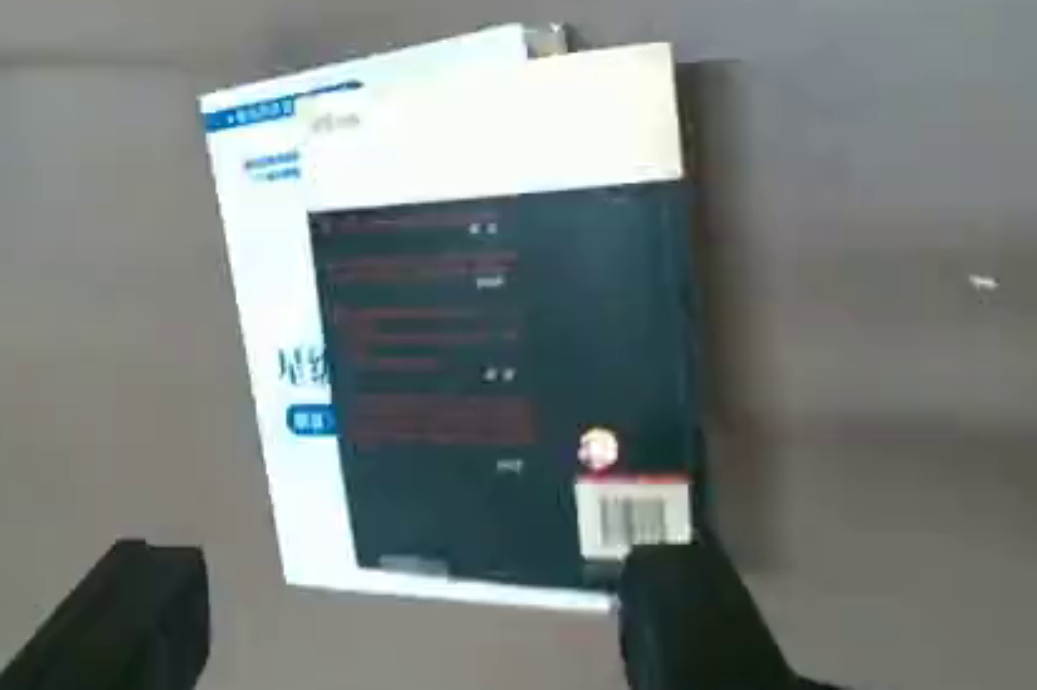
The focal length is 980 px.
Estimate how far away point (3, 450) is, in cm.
63.5
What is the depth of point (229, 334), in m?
0.53
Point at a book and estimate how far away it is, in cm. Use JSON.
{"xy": [495, 207], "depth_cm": 37.8}
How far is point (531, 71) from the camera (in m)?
0.37
